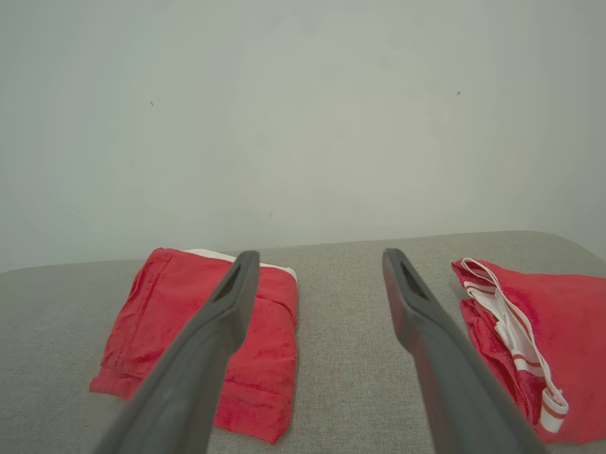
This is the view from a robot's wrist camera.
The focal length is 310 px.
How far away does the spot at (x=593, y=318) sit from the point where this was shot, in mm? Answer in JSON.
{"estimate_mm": 225}
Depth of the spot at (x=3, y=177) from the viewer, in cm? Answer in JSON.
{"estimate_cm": 73.6}
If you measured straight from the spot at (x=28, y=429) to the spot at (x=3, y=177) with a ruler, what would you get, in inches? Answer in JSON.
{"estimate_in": 28.2}
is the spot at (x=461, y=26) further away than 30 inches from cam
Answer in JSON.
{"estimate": false}
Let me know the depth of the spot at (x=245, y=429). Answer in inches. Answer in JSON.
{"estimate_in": 8.3}
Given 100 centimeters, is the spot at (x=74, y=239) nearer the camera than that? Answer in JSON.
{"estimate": true}
